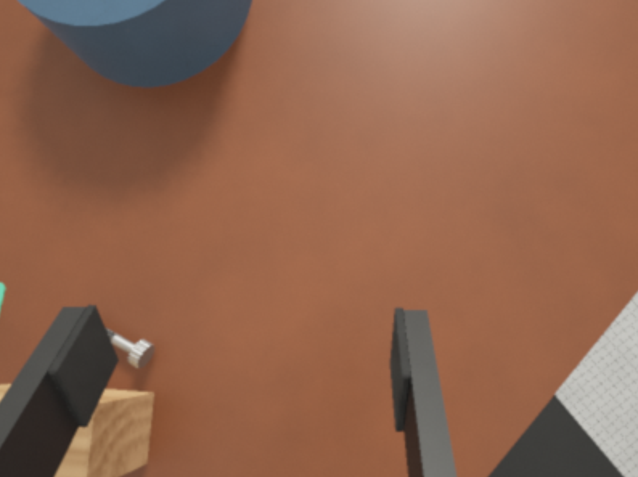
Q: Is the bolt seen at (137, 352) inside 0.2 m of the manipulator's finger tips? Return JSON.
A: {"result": true}
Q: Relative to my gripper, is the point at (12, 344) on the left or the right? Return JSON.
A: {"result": "left"}
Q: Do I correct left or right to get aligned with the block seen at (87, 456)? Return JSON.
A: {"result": "left"}
